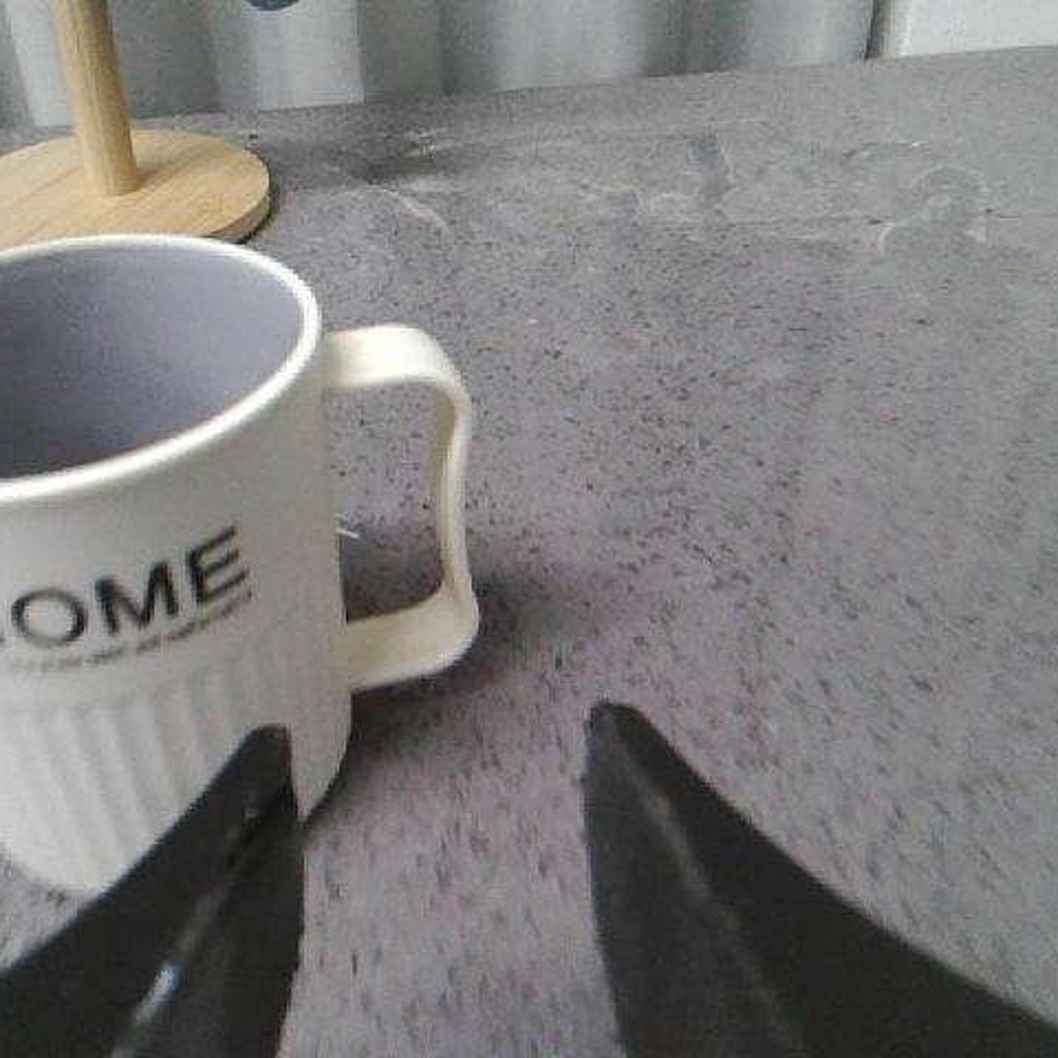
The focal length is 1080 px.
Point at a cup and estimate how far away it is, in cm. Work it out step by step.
Location: (56, 450)
Endpoints: (27, 247), (325, 790)
Size in pixels = sqrt((325 - 27)^2 + (790 - 247)^2) = 619 px
True size ≈ 11.5 cm
Depth = focal length * true size / size in pixels = 1080 * 11.5 / 619 = 20.1 cm
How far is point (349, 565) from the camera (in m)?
0.271
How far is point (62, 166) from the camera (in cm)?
46.0
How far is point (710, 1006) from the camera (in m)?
0.070
